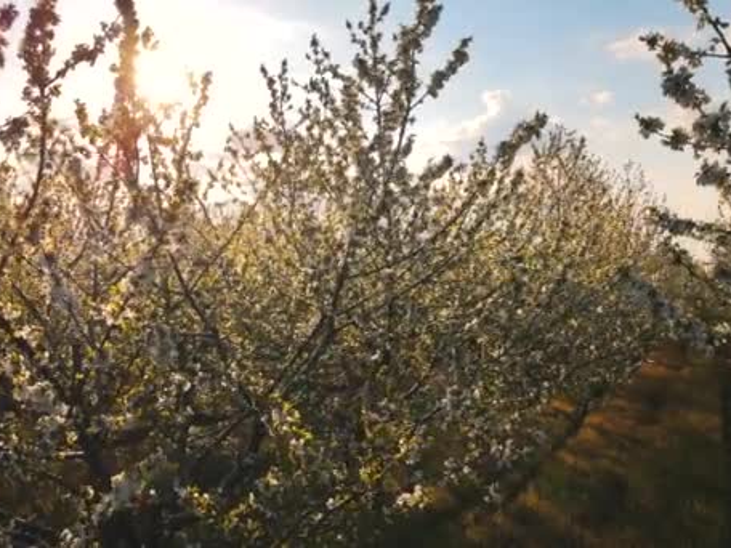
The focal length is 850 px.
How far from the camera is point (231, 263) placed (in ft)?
39.2

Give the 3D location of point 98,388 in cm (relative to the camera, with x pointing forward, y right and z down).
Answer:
(617, -195, 84)

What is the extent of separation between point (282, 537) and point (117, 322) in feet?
7.77

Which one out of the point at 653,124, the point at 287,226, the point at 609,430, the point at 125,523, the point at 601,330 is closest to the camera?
the point at 653,124

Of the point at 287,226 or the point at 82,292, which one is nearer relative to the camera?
the point at 82,292

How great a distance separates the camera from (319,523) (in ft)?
22.7

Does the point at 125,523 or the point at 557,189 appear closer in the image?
the point at 125,523

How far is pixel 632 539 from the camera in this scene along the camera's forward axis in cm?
1094

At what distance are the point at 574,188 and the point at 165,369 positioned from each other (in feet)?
49.0

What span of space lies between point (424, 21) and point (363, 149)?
1.55 metres

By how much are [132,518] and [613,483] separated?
29.0ft

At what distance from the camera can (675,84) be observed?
16.7 feet

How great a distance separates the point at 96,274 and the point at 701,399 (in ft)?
54.0

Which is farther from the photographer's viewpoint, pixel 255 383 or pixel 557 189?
pixel 557 189

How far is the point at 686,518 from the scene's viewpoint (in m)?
11.6

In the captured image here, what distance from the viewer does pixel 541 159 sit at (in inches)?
725

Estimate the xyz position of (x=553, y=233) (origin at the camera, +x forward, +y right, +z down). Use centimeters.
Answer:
(1589, 353, -77)

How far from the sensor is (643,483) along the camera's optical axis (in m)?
13.3

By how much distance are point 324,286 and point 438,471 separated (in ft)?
20.4

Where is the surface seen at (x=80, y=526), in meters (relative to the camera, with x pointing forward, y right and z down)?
(5.46, -1.84, 1.63)

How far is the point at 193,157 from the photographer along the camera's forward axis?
687cm

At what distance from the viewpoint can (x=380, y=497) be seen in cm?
896

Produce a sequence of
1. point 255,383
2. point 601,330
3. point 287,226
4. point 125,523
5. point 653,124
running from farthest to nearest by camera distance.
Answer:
point 601,330 → point 287,226 → point 255,383 → point 125,523 → point 653,124
